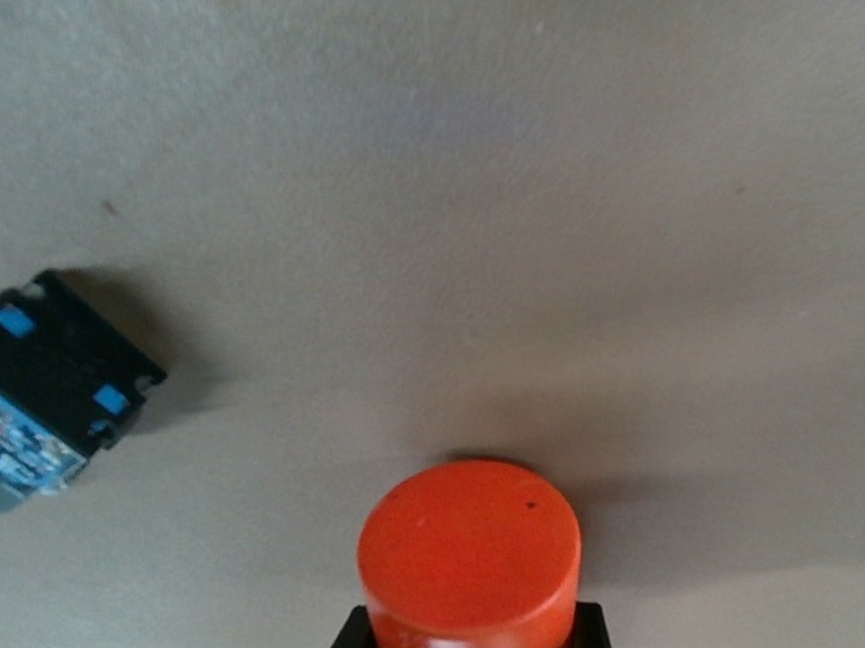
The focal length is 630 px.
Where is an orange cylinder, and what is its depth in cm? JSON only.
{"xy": [469, 604], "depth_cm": 11.6}
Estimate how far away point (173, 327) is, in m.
0.14
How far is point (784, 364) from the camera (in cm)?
12.1
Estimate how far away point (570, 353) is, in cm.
12.6
